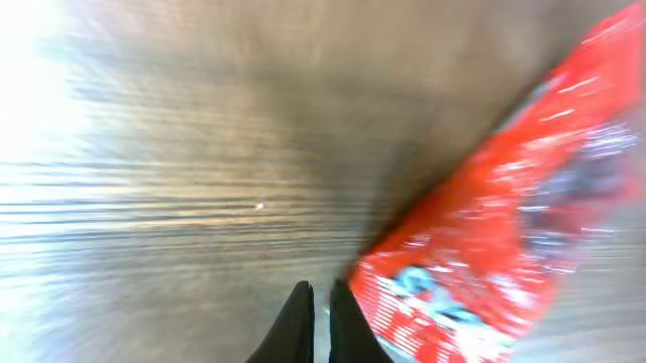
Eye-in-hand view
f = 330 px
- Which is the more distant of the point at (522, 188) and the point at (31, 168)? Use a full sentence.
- When the point at (522, 188) and the point at (31, 168) are compared by camera distance, the farther is the point at (522, 188).
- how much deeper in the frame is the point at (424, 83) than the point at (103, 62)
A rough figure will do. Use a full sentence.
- The distance from the camera to the point at (424, 83) exceeds that to the point at (103, 62) by 0.04m.
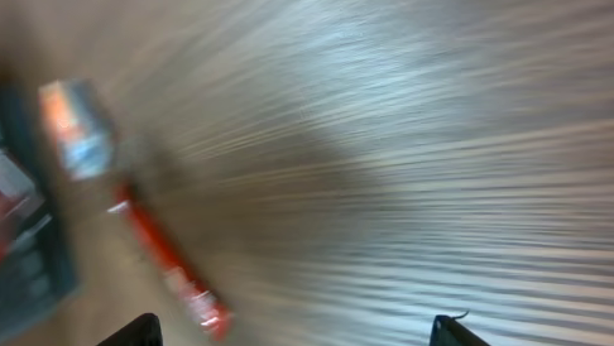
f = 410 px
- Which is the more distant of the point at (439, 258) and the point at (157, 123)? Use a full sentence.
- When the point at (439, 258) and the point at (157, 123) are compared by camera distance, the farther is the point at (157, 123).
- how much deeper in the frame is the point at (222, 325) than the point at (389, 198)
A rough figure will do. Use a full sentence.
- The distance from the camera to the point at (222, 325) exceeds that to the point at (389, 198) by 0.13m.
